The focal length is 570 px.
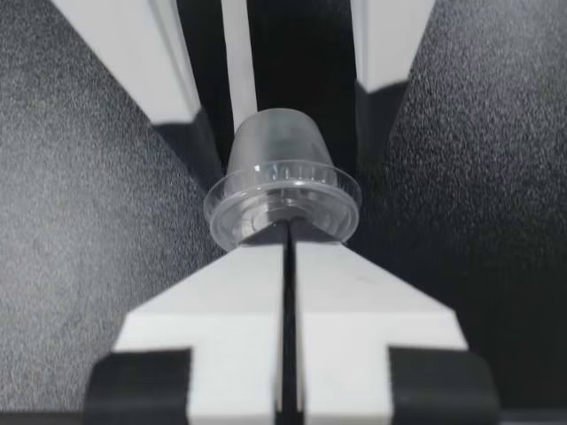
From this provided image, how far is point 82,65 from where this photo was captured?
19.9 centimetres

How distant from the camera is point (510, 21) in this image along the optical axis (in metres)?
0.189

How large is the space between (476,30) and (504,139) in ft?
0.127

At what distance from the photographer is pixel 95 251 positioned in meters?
0.188

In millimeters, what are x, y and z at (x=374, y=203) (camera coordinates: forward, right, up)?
(184, 30, 6)

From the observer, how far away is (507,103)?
0.186 meters

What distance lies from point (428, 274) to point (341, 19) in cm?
9.1

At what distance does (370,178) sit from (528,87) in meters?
0.061

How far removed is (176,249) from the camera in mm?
186

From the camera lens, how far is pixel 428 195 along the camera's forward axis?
0.183m

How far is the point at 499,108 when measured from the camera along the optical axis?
0.186 metres

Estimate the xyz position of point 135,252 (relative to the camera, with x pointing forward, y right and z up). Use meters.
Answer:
(0.187, -0.048, -0.011)

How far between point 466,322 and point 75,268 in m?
0.127

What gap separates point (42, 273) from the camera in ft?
0.617

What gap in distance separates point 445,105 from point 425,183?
0.028m

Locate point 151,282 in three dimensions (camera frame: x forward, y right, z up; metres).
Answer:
(0.185, -0.042, -0.020)

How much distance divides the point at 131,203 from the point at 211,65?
0.180 ft

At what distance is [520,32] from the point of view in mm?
190
